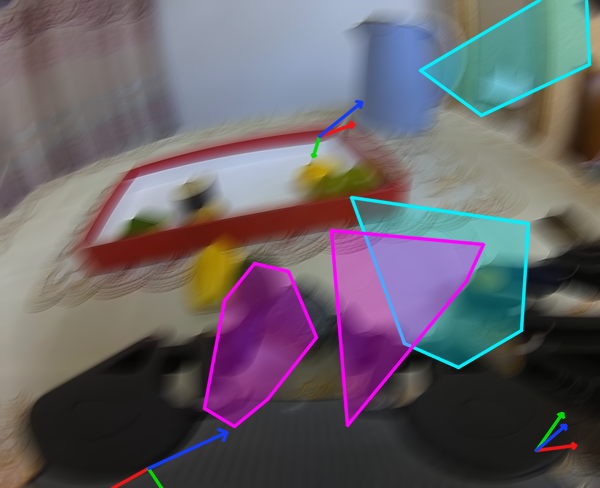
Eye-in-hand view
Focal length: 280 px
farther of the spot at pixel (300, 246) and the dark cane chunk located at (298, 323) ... spot at pixel (300, 246)
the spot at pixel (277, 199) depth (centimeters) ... 29.5
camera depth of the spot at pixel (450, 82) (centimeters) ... 39.0
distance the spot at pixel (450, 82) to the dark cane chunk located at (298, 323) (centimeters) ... 50.8
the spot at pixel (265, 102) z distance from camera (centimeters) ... 109.4
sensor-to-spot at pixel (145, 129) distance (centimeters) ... 108.5
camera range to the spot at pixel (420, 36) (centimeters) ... 35.9
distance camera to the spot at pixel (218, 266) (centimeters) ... 18.8
